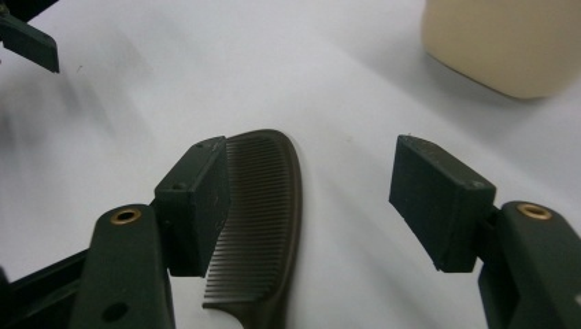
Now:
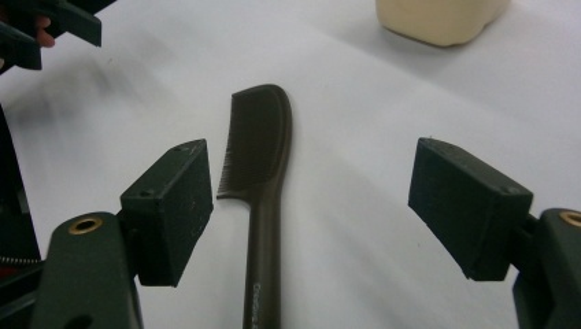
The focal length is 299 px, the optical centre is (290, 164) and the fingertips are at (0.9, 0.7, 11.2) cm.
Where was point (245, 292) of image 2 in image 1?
out of view
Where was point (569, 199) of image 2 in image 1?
out of view
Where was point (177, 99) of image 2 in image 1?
[157, 136]
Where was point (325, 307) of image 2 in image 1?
out of view
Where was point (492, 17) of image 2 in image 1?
out of view
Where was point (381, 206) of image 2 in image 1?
out of view
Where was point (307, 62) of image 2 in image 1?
[323, 98]
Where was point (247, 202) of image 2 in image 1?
[240, 322]
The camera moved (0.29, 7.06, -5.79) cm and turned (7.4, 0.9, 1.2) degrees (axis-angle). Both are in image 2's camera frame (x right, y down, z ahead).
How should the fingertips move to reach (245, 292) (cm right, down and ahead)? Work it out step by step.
Match in image 1: out of view, so can't triangulate
Depth: about 14.9 cm
Right of the camera = (x - centre x) * depth / focal length = (245 - 290) * 14.9 / 299 = -2.2 cm
Down from the camera = (y - centre y) * depth / focal length = (292 - 164) * 14.9 / 299 = 6.4 cm
Offset = (right, down, depth) - fingertips = (-2.2, 6.4, 14.9) - (0.9, 0.7, 11.2) = (-3.1, 5.7, 3.7) cm
Would closing now pinch that exact spot? no
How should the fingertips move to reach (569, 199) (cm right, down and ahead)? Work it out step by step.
Match in image 1: out of view, so can't triangulate
Depth: about 14.9 cm
Right of the camera: about 14.1 cm
Down from the camera: about 1.8 cm
Offset = (right, down, depth) - fingertips = (14.1, 1.8, 14.9) - (0.9, 0.7, 11.2) = (13.2, 1.1, 3.7) cm
Would closing now pinch that exact spot? no
